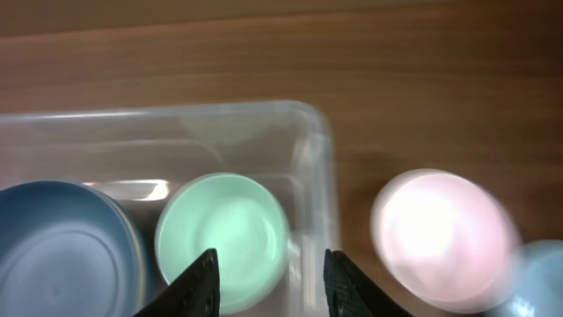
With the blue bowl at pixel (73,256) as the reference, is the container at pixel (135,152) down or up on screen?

up

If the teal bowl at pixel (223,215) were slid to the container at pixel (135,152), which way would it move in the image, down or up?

up

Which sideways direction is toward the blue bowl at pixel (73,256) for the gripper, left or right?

left

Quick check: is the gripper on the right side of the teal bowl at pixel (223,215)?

yes

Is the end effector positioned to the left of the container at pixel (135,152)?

no

